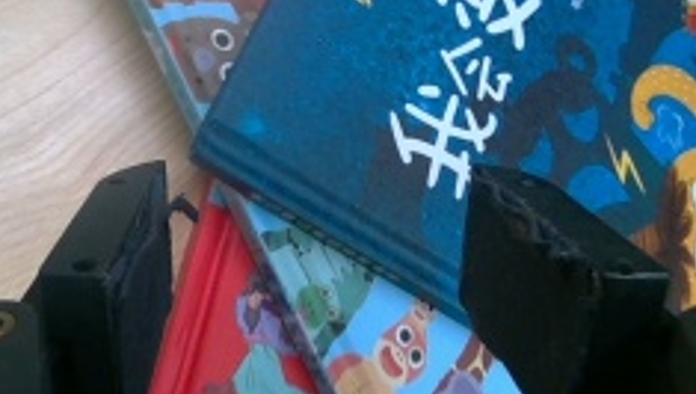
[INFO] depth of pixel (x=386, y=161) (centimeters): 17.8
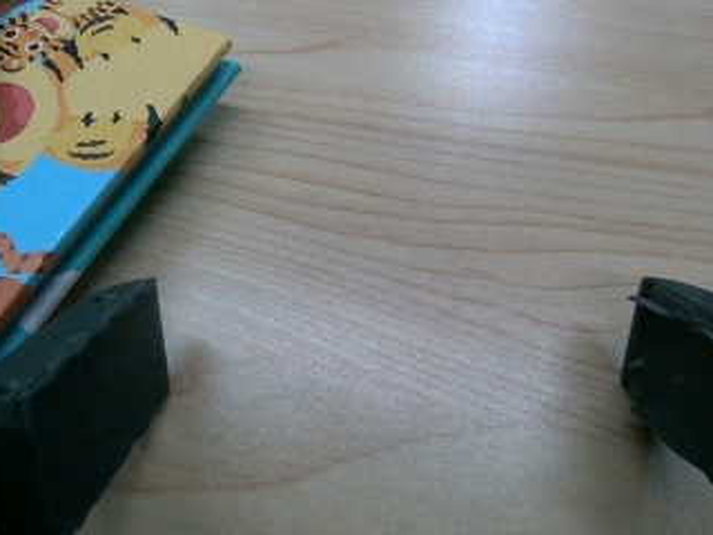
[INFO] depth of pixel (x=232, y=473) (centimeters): 9.0
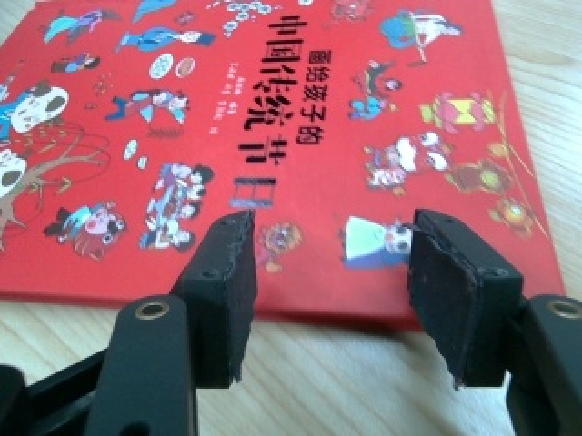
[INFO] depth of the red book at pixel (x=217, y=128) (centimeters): 15.3
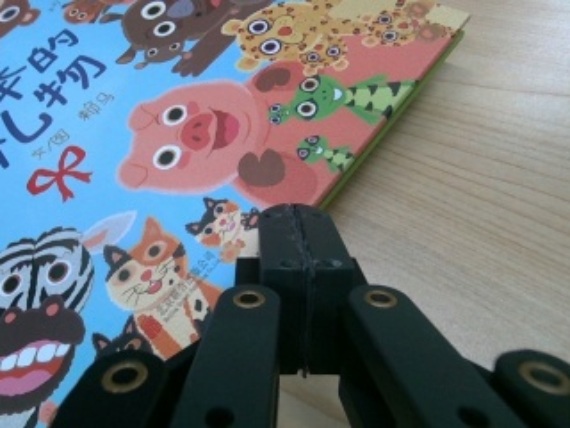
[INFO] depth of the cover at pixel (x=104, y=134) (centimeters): 17.8
